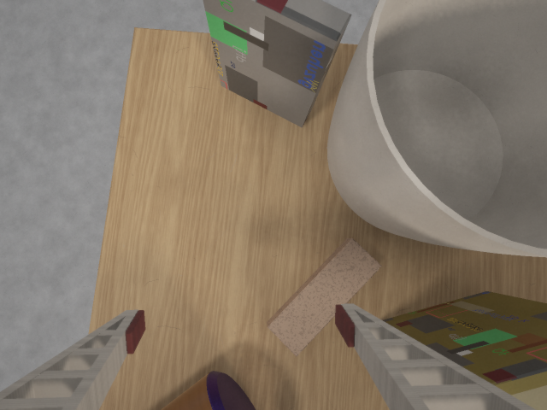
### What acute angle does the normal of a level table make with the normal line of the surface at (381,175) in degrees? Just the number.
88

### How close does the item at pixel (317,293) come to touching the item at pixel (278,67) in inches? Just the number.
3.5

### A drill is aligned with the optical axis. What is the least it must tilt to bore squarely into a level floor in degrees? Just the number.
7

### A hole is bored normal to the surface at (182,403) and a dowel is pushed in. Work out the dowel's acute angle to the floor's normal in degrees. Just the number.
74

